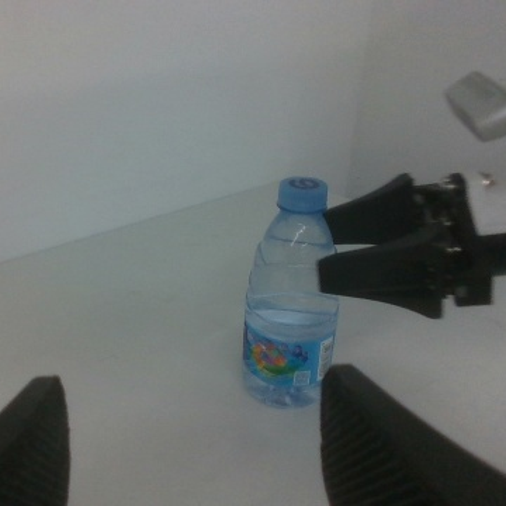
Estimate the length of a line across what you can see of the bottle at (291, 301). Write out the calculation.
Real span ≈ 17.0 cm
Edge pixels: (284, 407), (301, 177)
Span in the image = √((301 - 284)² + (407 - 177)²) = 231 px
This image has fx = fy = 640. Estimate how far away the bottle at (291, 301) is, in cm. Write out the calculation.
Distance = focal length · real span / span in the image = 640 · 17.0 / 231 = 47.1 cm
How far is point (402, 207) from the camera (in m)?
0.420
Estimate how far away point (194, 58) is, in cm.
74.8
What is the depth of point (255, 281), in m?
0.447
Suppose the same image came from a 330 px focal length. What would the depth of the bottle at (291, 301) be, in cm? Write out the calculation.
Distance = focal length · real span / span in the image = 330 · 17.0 / 231 = 24.3 cm
